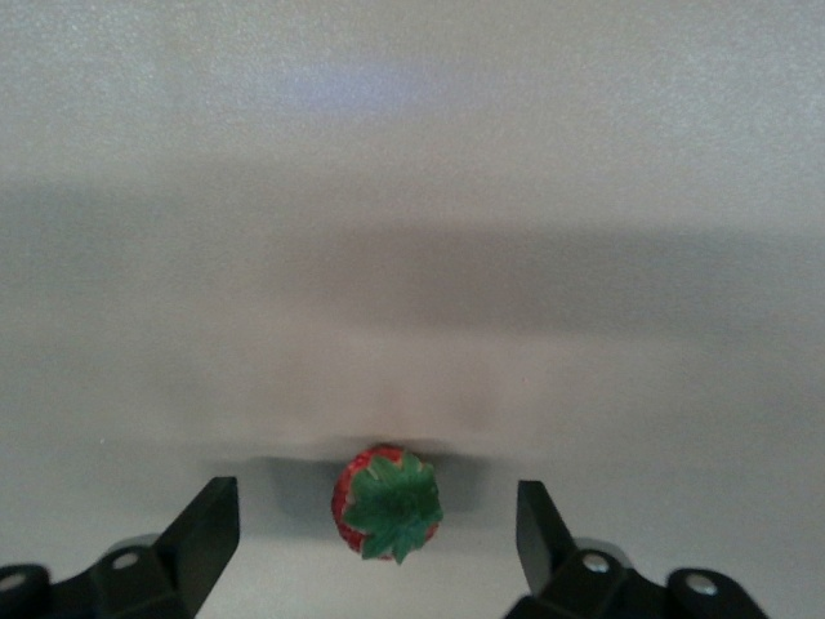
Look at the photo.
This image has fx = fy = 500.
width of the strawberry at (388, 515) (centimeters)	3
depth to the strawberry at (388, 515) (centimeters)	14
